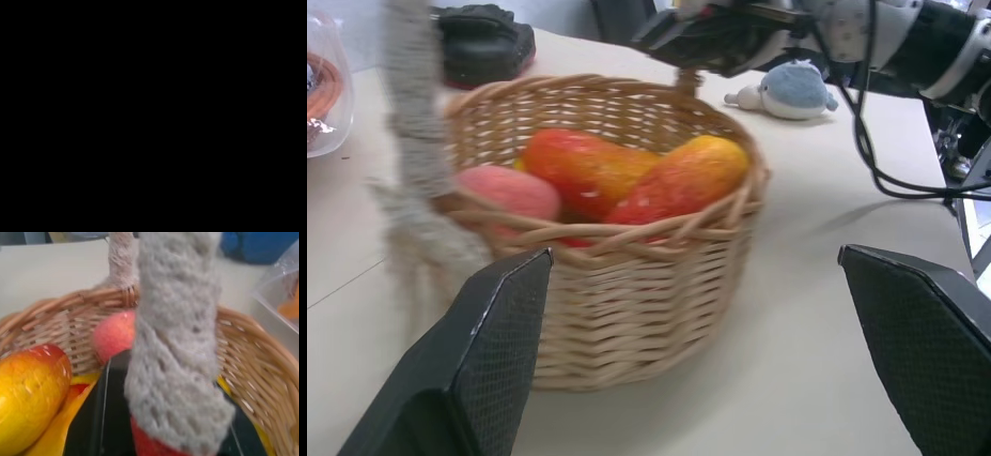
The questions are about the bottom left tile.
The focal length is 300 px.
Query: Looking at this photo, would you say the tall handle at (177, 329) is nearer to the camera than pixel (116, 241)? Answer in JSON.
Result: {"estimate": true}
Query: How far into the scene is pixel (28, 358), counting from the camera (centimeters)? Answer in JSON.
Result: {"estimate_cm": 15.3}
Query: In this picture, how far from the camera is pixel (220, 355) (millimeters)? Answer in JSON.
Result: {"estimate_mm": 231}
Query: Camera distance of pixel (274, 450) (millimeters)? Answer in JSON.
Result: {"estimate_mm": 162}
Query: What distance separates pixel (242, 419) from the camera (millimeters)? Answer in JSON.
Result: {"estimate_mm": 70}
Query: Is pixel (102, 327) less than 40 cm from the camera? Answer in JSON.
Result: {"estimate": true}
